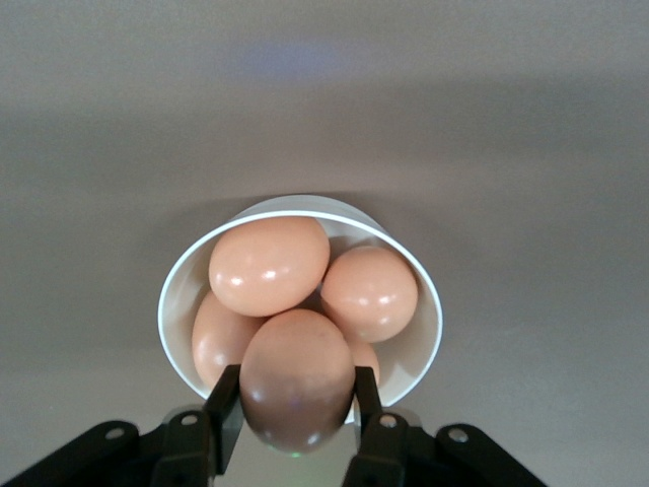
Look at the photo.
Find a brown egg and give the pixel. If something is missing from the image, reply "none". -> (295, 378)
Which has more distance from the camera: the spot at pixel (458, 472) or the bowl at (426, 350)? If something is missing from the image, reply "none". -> The bowl at (426, 350).
